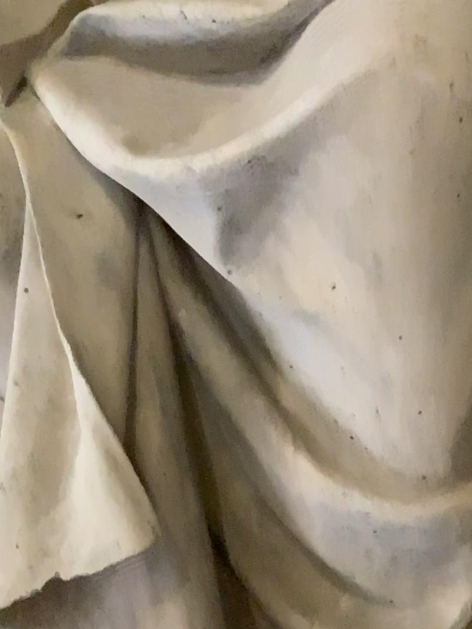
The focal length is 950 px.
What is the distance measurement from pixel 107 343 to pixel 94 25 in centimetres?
49

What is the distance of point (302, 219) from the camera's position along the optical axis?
108 centimetres

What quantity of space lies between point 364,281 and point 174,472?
36 cm

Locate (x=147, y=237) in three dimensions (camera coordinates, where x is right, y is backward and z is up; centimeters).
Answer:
(-12, -129, 10)

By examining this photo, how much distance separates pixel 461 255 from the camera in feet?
3.52

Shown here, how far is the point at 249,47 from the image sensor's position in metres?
1.26

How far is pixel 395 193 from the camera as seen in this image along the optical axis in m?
1.03

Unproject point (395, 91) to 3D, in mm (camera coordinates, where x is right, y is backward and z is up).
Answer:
(168, -1010, 234)

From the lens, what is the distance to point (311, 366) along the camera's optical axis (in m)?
1.18

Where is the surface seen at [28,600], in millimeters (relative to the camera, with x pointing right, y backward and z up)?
(-291, -1321, -399)

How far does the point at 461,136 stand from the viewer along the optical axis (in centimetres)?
105

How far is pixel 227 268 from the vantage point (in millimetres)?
1161

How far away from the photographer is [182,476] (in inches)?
49.0

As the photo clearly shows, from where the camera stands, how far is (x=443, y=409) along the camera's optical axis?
1.12 metres

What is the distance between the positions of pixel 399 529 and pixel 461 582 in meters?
0.14
